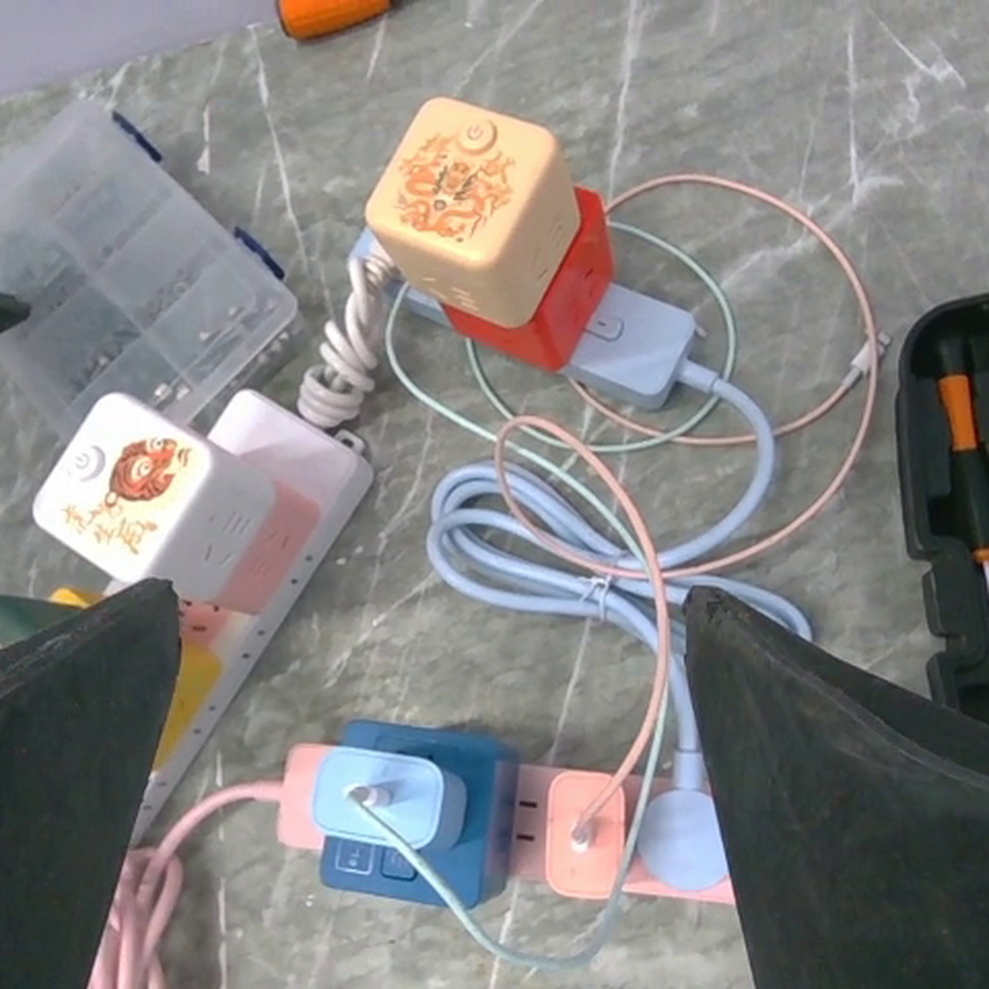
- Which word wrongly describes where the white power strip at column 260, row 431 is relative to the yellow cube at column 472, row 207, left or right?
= right
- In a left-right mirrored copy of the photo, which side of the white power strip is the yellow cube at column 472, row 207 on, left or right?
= left
